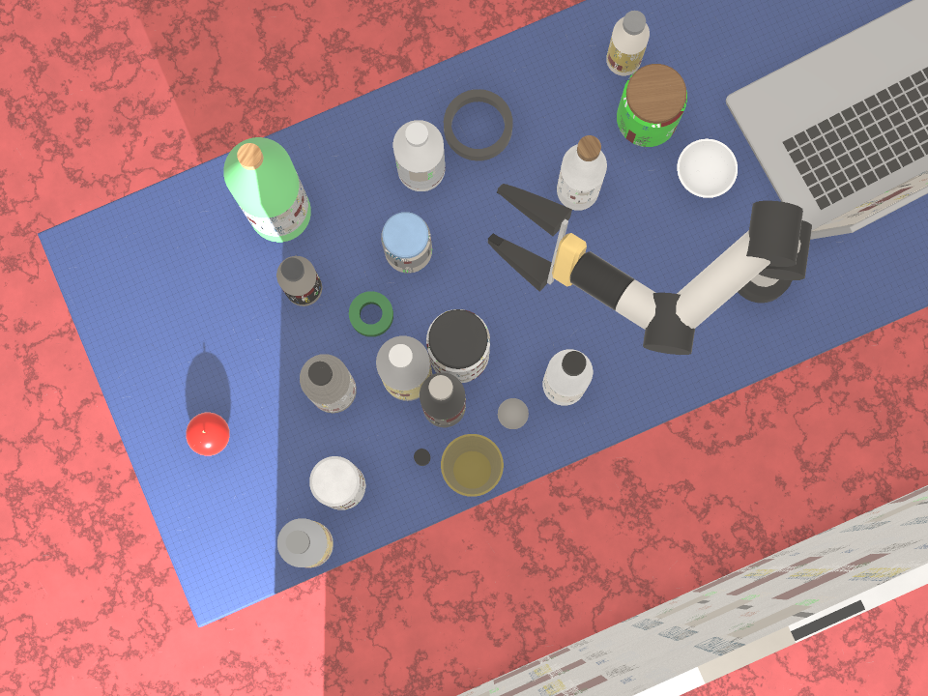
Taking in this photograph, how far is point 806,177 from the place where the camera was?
225.7 centimetres

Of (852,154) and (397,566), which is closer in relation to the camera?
(852,154)

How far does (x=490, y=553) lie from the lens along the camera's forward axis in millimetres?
2952

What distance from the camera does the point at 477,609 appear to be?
2.938 m

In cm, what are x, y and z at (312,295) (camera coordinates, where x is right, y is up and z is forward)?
(-20.8, 7.2, 220.1)

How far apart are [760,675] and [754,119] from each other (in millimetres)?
1133

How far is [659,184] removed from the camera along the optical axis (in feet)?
7.450

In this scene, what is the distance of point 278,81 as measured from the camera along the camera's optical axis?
3.080 metres

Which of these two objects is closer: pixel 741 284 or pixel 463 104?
pixel 741 284

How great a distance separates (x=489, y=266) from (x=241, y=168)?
1.397 ft

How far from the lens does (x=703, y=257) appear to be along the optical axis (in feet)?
7.400

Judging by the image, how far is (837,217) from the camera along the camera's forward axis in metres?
2.230

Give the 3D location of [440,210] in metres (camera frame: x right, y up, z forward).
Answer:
(-0.034, 0.195, 2.268)

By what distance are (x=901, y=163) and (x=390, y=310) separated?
75.0cm

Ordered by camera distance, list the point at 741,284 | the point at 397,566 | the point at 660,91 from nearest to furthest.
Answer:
the point at 741,284 → the point at 660,91 → the point at 397,566

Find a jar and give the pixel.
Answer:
(652, 104)

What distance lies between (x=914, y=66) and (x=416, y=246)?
30.16 inches

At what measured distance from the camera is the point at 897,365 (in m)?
2.995
